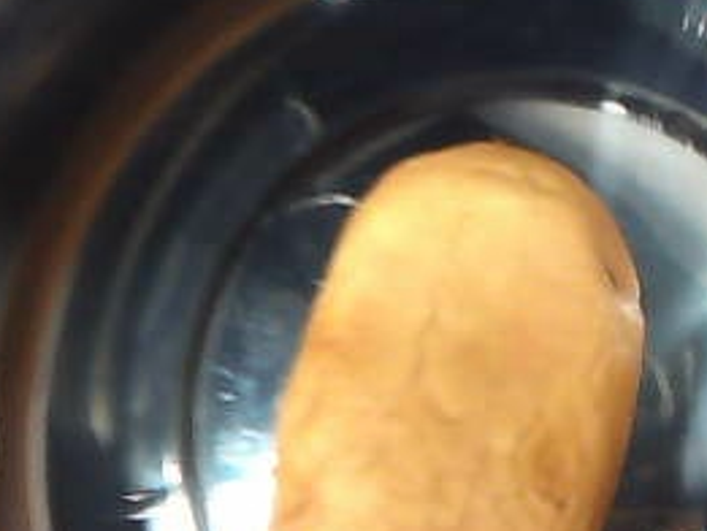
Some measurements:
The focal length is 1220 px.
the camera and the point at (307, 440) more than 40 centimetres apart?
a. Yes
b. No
b
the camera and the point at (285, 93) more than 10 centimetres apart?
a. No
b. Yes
b
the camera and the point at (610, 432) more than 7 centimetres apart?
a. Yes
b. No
a
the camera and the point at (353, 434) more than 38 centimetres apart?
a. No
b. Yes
a
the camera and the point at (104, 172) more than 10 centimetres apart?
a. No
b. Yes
b
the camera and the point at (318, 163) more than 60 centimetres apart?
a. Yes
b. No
b
